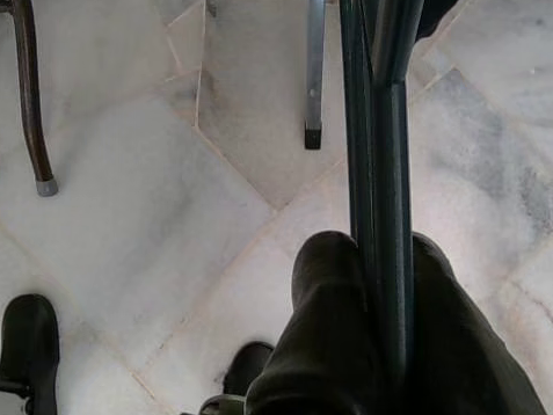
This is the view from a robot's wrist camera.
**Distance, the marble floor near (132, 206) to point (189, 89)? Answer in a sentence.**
Point (189, 89) lies at a distance from the marble floor near (132, 206) of about 18.4cm.

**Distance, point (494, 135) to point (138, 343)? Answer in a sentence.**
Point (138, 343) lies at a distance from point (494, 135) of about 56.9cm.

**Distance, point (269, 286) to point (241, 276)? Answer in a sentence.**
Point (241, 276) lies at a distance from point (269, 286) of about 4.0cm.

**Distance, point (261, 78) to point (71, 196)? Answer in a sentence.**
Point (71, 196) lies at a distance from point (261, 78) of about 31.3cm.

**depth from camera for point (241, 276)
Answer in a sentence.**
From where the picture was taken, point (241, 276) is about 63.6cm away.

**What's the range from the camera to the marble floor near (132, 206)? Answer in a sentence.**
From the look of it, the marble floor near (132, 206) is 65.6cm from the camera.

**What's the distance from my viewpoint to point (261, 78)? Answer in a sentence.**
The distance between the lens and point (261, 78) is 67.6cm.

